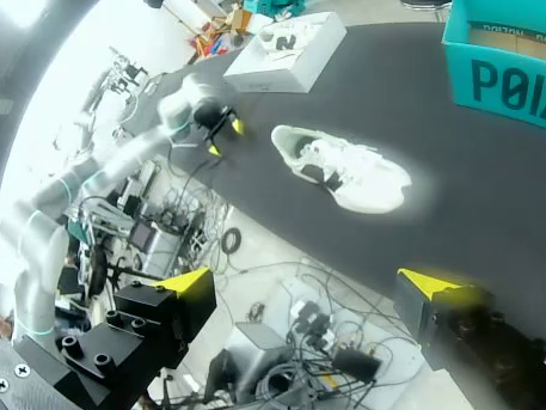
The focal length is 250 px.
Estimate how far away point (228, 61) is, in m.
1.172
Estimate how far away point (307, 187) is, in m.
0.558
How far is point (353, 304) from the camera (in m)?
1.015
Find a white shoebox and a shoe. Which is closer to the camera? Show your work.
White shoebox: pixel (251, 65), depth ≈ 90.7 cm
Shoe: pixel (362, 182), depth ≈ 40.3 cm
Depths: 40.3 < 90.7
Closer to the camera: shoe
